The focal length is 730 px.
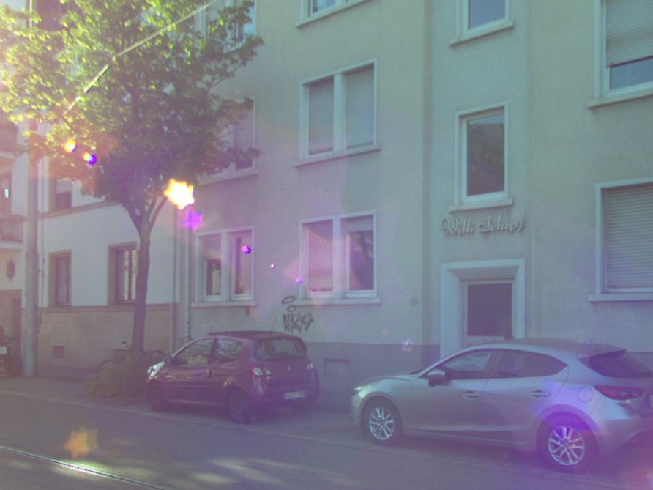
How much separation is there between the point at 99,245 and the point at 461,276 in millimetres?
12681

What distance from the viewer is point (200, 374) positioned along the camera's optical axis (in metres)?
12.5

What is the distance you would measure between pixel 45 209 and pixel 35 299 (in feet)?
15.3

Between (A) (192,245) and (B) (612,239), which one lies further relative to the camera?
(A) (192,245)

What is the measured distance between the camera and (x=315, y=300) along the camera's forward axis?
16239 millimetres

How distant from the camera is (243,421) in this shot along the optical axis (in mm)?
11796

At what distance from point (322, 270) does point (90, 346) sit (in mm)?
9666

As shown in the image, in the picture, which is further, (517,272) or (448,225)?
(448,225)

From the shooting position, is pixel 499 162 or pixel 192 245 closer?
pixel 499 162

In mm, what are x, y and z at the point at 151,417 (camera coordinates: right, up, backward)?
(-3130, -3021, -13046)

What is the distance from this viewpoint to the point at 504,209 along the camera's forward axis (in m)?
13.2

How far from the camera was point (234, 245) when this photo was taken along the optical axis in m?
18.3

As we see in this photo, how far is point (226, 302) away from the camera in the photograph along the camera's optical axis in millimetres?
18070

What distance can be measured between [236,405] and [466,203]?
5679 mm

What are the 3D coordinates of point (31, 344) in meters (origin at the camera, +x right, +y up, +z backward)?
(-8.37, -2.76, -20.87)

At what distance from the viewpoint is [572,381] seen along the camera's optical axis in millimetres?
8002

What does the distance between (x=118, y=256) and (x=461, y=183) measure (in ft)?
39.8

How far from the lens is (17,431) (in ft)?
35.2

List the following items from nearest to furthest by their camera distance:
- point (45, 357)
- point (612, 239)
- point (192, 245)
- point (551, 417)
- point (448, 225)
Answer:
point (551, 417) < point (612, 239) < point (448, 225) < point (192, 245) < point (45, 357)

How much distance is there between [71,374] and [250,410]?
40.6 ft

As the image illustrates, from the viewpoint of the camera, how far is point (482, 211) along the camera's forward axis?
44.3 ft

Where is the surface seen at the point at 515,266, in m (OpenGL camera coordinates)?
(3.39, -0.37, -12.93)

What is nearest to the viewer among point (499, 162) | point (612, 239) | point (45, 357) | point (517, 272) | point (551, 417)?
point (551, 417)
